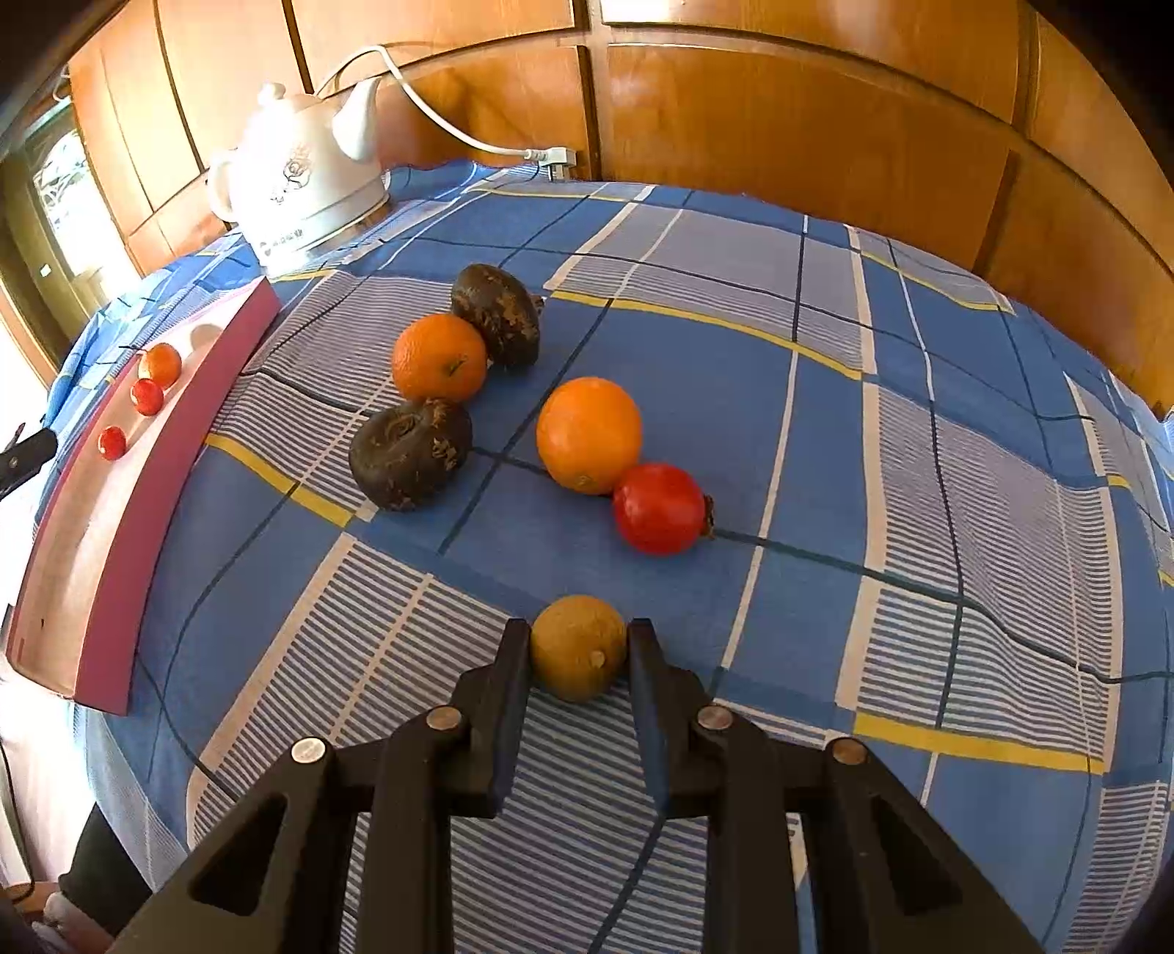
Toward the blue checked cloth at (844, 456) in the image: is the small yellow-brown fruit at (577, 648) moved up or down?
up
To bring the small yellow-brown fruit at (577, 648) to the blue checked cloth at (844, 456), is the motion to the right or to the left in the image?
right
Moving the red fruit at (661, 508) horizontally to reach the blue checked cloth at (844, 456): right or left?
right
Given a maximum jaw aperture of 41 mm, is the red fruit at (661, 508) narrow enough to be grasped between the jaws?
yes
